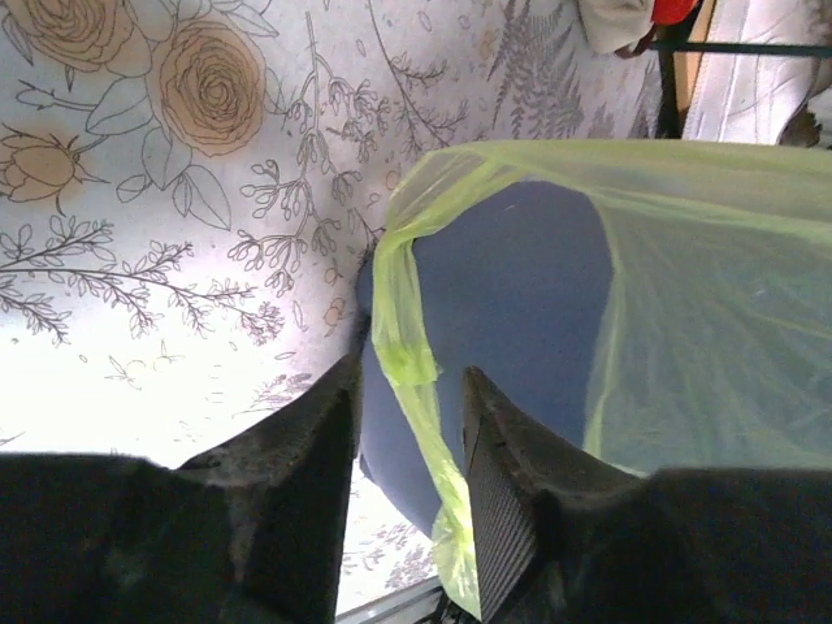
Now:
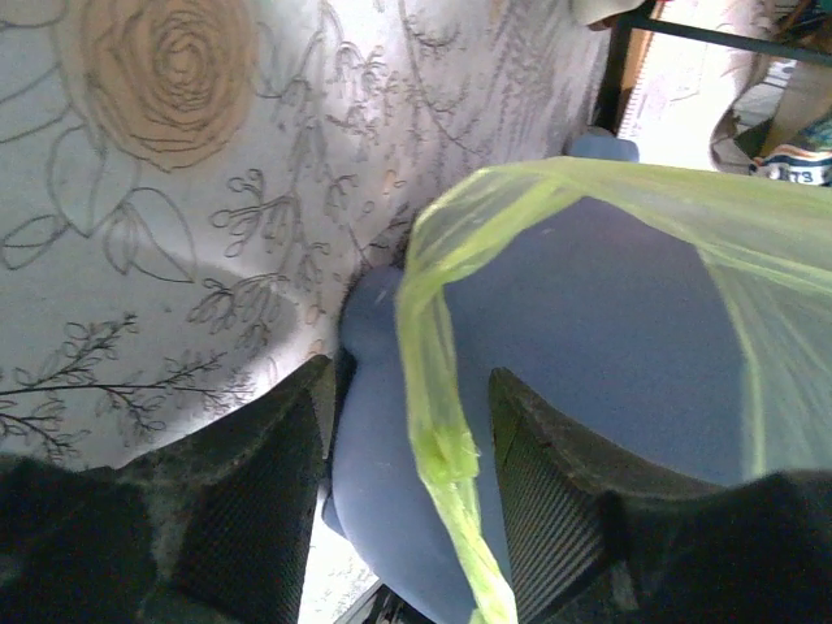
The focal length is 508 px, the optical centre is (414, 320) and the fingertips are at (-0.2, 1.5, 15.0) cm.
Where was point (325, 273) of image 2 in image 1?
[338, 244]
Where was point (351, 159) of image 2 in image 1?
[352, 159]
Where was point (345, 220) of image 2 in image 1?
[352, 205]
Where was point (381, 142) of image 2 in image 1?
[379, 148]
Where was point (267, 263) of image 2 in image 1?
[286, 227]
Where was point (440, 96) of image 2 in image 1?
[435, 116]
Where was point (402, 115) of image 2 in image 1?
[397, 129]
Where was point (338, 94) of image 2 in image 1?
[334, 112]
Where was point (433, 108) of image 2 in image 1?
[430, 125]
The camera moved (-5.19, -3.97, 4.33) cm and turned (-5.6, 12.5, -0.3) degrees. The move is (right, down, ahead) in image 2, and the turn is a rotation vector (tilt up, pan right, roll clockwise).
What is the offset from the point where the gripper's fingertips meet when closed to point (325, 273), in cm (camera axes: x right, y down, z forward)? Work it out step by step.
Same point in image 1: (338, 244)
Lens distortion: small
Without the rotation = (338, 244) rotated by (5.6, -12.5, 0.3) degrees = (217, 185)
Parallax in x = 217 − 325 = -108 px
Pixels from centre = 217 − 414 = -197 px
Depth = (focal length × move right − pixels from centre × move ahead) / parallax = (508 × (-5.19) − (-197) × 4.33) / (-108) = (-2636.52 − (-853.01)) / (-108) = -1783.51 / (-108) = 16.5 cm
Right of the camera = (x − centre x) × depth / focal length = (325 − 414) × 16.5 / 508 = -2.9 cm
Down from the camera = (y − centre y) × depth / focal length = (273 − 320) × 16.5 / 508 = -1.5 cm
Offset = (right, down, depth) − fingertips = (-2.9, -1.5, 16.5) − (-0.2, 1.5, 15.0) = (-2.7, -3.0, 1.5) cm
Between the fingers? no
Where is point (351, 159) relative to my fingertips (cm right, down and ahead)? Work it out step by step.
Same point in image 1: (352, 159)
Lens distortion: small
Without the rotation = (352, 159) rotated by (5.6, -12.5, 0.3) degrees = (231, 91)
Parallax in x = 231 − 351 = -120 px
Pixels from centre = 231 − 414 = -183 px
Depth = (focal length × move right − pixels from centre × move ahead) / parallax = (508 × (-5.19) − (-183) × 4.33) / (-120) = (-2636.52 − (-792.39)) / (-120) = -1844.13 / (-120) = 15.4 cm
Right of the camera = (x − centre x) × depth / focal length = (351 − 414) × 15.4 / 508 = -1.9 cm
Down from the camera = (y − centre y) × depth / focal length = (159 − 320) × 15.4 / 508 = -4.9 cm
Offset = (right, down, depth) − fingertips = (-1.9, -4.9, 15.4) − (-0.2, 1.5, 15.0) = (-1.7, -6.4, 0.4) cm
Between the fingers? no
